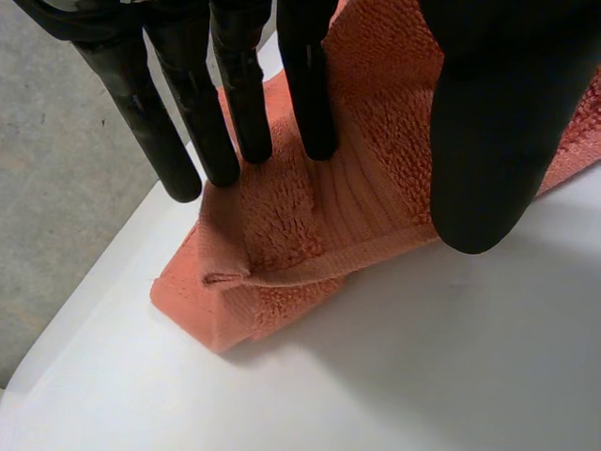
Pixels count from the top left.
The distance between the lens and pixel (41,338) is 46.8cm.
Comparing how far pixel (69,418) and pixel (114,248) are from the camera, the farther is pixel (114,248).
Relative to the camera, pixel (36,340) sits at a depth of 48.6cm.
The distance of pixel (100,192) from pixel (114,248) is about 8.6cm.
